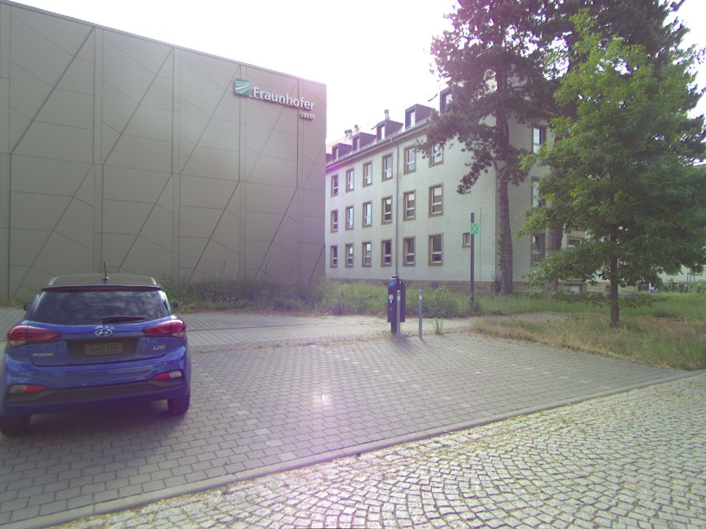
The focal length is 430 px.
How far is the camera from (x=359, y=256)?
3964 cm

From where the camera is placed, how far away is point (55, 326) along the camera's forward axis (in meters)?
3.84

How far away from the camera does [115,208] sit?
1605 centimetres

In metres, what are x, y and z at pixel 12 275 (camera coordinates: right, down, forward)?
(-11.59, 0.37, 14.34)

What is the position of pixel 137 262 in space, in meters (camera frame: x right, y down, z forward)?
(-8.31, -0.08, 16.42)

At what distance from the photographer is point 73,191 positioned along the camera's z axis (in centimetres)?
1530

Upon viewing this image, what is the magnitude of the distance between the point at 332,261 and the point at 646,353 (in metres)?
36.6

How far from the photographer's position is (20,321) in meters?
3.88

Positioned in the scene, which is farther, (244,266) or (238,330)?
(244,266)

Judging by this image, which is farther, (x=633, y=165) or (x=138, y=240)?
(x=138, y=240)

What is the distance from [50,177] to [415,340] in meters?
13.9

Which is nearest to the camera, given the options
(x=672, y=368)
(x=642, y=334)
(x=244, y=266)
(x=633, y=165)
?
(x=672, y=368)

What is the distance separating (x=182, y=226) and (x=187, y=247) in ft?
2.76

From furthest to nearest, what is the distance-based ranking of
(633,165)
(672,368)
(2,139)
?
(2,139), (633,165), (672,368)

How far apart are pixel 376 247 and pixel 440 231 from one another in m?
7.86

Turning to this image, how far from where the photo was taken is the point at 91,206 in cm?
1558

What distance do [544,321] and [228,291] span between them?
10.2 meters

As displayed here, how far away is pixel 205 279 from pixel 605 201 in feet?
41.7

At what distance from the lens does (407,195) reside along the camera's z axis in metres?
35.6

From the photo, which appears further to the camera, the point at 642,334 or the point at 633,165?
the point at 633,165

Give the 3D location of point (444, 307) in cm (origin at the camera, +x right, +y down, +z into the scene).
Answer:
(307, 142, 1486)

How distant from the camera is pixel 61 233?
49.5 feet

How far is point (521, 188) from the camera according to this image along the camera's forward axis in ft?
93.6
